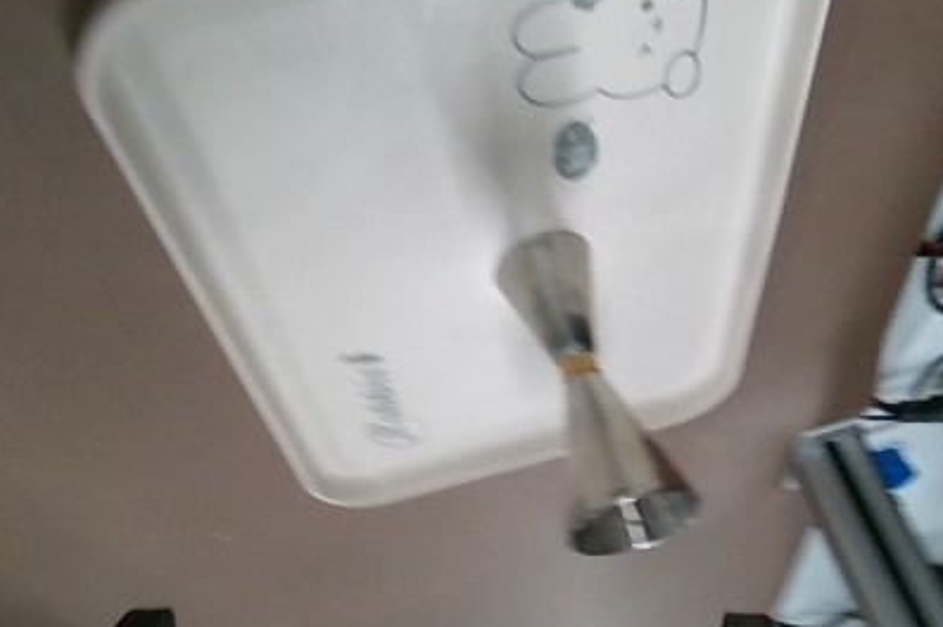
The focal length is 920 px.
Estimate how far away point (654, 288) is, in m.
0.403
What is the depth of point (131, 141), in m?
0.266
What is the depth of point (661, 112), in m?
0.320
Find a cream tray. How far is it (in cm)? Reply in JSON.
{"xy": [264, 146], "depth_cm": 28.6}
